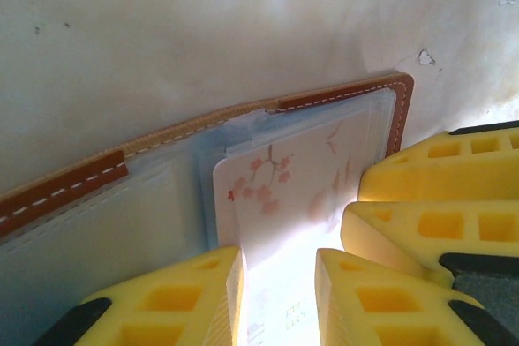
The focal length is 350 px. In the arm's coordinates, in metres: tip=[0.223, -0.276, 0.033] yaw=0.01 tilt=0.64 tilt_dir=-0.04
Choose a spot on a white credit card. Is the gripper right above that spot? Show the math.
White credit card: pixel (291, 178)
Spot straight below the gripper: (260, 243)
Gap right in the image ≈ 0.012 m
Gap up in the image ≈ 0.018 m
Image right, in the arm's axes = (cos(yaw), sin(yaw)) = (cos(0.01), sin(0.01)) = (1.000, 0.010)
Image up, in the arm's axes = (-sin(yaw), cos(yaw)) = (-0.010, 1.000)
Move = gap right × image right + gap up × image up = 0.012 × (1.000, 0.010) + 0.018 × (-0.010, 1.000) = (0.012, 0.018) m
Target = tip + move = (0.223, -0.276) + (0.012, 0.018) = (0.235, -0.258) m
Length of the move = √(0.012² + 0.018²) = 0.022 m
Lined up (within 0.02 m)? 0.022 ≥ 0.02, so no
